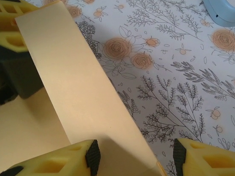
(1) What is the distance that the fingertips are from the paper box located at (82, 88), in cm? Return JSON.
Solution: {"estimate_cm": 5.0}
